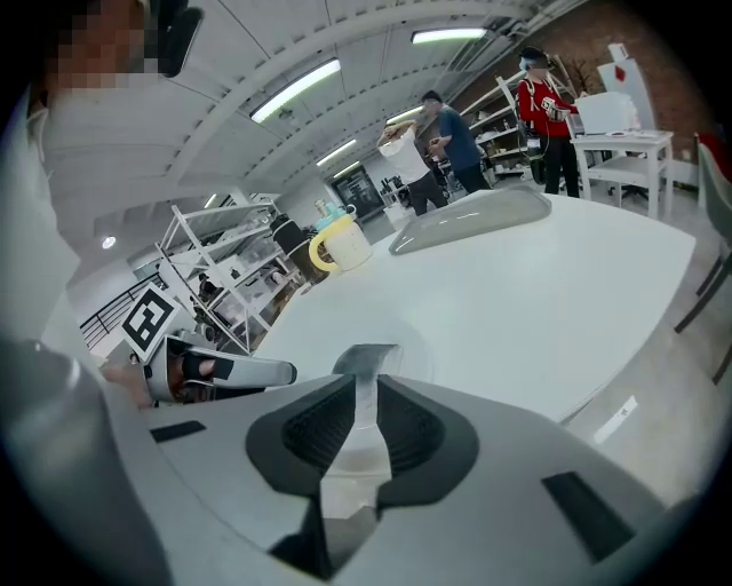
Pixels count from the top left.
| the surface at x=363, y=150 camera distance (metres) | 4.56 |
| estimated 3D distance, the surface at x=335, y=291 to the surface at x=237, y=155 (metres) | 3.68 |
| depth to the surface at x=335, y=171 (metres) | 4.74 |
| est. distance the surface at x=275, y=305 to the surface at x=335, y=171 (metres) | 4.75 |
